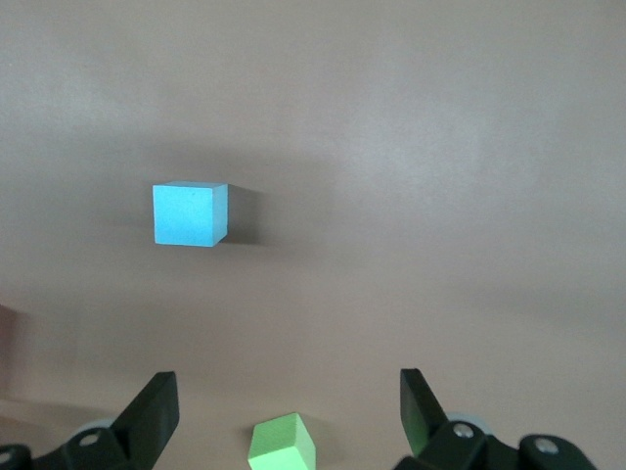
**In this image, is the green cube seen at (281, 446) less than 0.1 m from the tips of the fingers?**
nope

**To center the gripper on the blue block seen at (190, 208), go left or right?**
left

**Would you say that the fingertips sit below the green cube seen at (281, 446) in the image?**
nope

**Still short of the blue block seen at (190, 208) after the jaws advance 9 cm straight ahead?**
yep

